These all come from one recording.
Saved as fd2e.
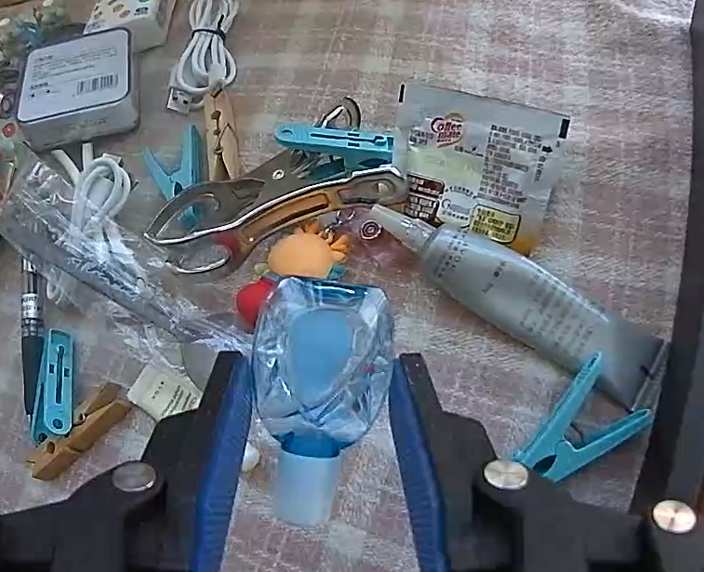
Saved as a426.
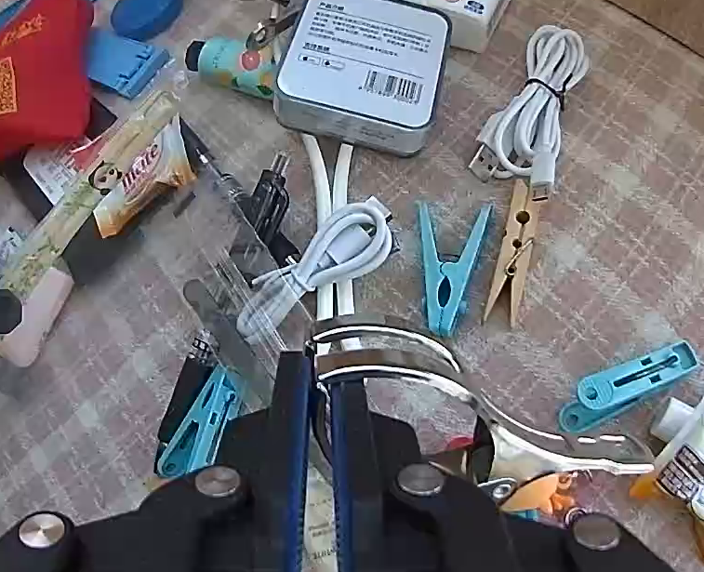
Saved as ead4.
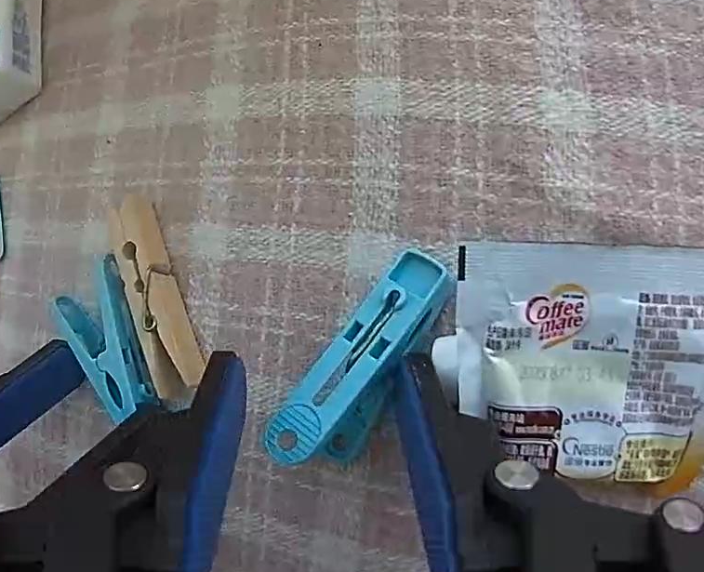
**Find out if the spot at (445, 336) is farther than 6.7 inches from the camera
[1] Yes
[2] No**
2

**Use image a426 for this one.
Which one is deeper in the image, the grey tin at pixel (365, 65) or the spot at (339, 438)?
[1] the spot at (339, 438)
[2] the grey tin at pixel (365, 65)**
2

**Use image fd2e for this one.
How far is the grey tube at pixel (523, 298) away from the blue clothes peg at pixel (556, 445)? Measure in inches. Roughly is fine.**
2 inches.

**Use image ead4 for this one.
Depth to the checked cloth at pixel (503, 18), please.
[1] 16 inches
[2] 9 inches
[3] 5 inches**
3

